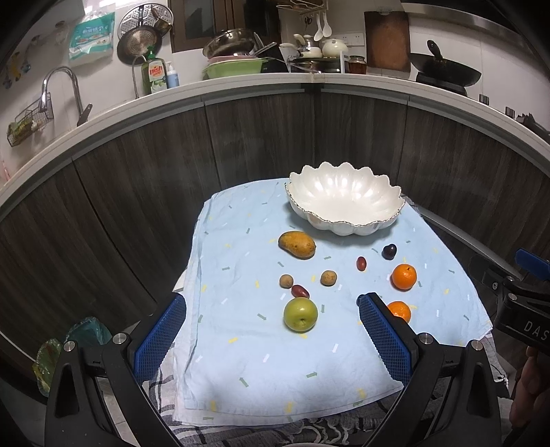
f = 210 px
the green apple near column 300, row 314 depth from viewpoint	25.9 centimetres
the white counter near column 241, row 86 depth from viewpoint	50.2 centimetres
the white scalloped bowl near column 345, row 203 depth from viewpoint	51.1 centimetres
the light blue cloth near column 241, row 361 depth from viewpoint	24.7 centimetres
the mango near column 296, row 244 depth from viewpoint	38.0 centimetres
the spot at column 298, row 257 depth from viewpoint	39.3 centimetres
